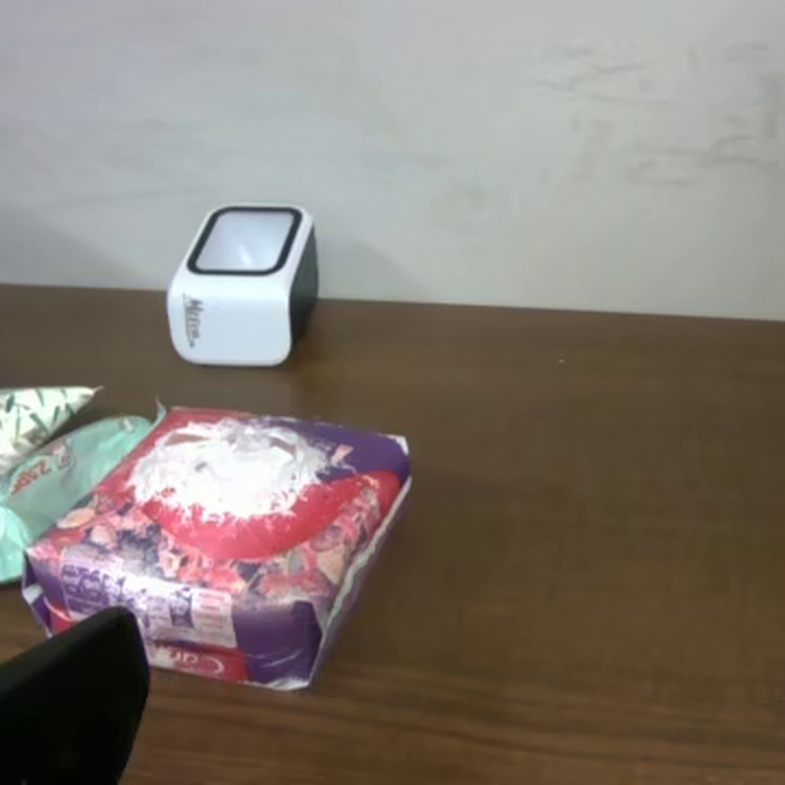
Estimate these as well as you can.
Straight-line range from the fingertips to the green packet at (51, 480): 0.320 meters.
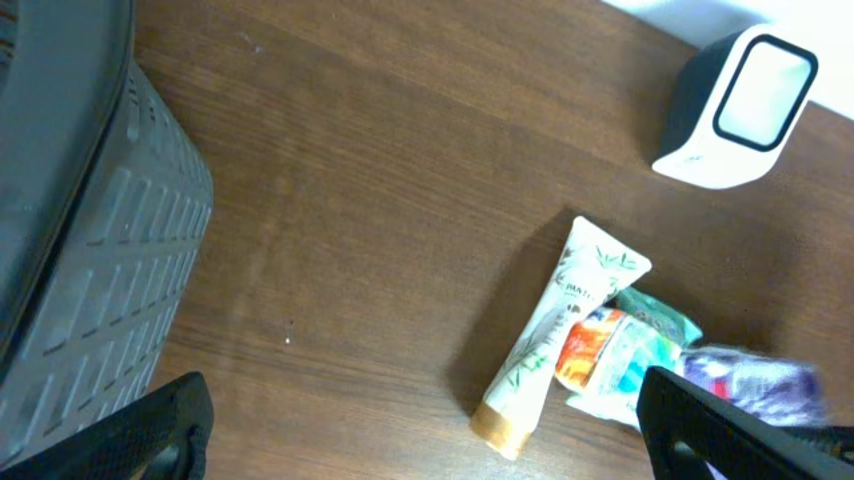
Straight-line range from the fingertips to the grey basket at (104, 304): 0.147 meters.
